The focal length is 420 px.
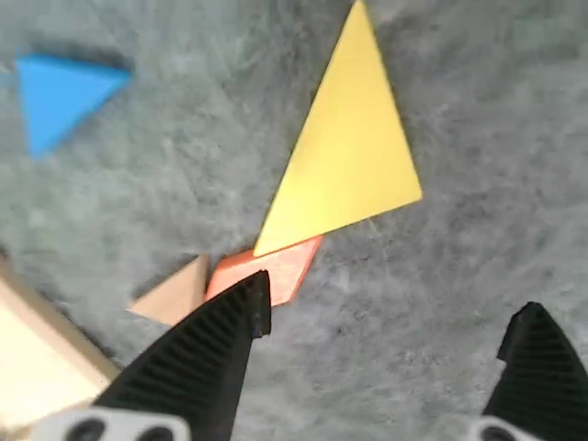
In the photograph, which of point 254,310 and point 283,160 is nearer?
point 254,310

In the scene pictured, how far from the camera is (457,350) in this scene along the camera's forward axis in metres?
0.198

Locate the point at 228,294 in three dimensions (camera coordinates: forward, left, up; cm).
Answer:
(10.9, 1.6, -2.1)

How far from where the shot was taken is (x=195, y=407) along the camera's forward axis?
0.080 m

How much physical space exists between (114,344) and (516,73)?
0.208m

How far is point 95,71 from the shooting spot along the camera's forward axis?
0.139m

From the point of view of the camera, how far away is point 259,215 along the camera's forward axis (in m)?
0.169

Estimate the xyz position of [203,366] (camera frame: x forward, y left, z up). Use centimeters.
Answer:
(8.9, 1.8, -3.2)

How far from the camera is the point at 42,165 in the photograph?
16.3 centimetres

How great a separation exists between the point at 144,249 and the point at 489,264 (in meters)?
0.145

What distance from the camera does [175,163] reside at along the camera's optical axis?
0.524ft

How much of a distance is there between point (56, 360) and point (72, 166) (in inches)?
4.31

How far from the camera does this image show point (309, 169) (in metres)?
0.156

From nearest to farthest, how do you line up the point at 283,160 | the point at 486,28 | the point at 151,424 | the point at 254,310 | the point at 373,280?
1. the point at 151,424
2. the point at 254,310
3. the point at 486,28
4. the point at 283,160
5. the point at 373,280

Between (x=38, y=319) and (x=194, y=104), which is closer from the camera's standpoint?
(x=194, y=104)

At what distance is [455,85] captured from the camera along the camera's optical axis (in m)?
0.142

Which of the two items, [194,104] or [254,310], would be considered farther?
[194,104]

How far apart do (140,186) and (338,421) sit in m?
0.161

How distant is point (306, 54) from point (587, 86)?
94 mm

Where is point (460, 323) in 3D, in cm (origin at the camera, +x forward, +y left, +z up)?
(19.0, -7.7, -4.9)

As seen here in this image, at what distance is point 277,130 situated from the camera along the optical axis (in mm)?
152

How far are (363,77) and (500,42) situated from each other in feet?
0.145

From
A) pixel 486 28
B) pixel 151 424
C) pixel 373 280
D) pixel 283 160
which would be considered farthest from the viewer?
pixel 373 280
